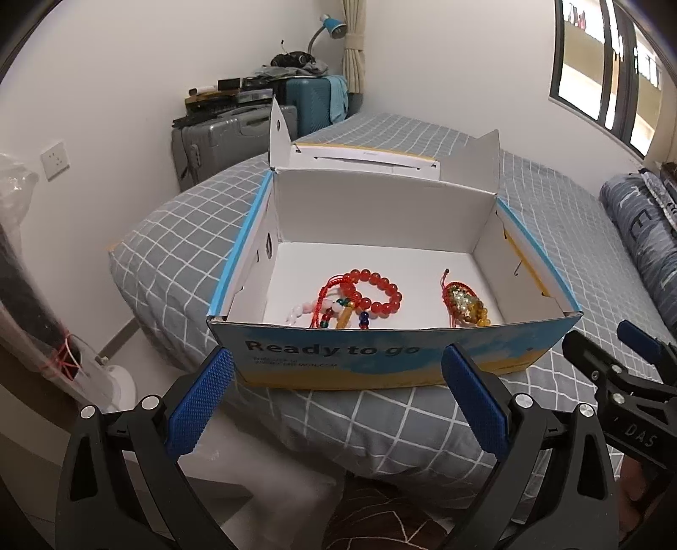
[request] how far away is the point at <402, 264> from the camera in this shot
(a) 38 centimetres
(b) 71 centimetres
[reply] a
[request] how far away is the point at <446, 112> from the camera in this shot
(a) 104 centimetres
(b) 64 centimetres
(c) 274 centimetres
(d) 169 centimetres
[reply] a
[request] how far away is the point at <333, 364> from the camera in this shot
(a) 20 centimetres
(b) 14 centimetres
[reply] a
[request] how far away is the point at <281, 294> from the camera in this shot
(a) 15 centimetres
(b) 71 centimetres
(c) 7 centimetres
(d) 32 centimetres
[reply] d
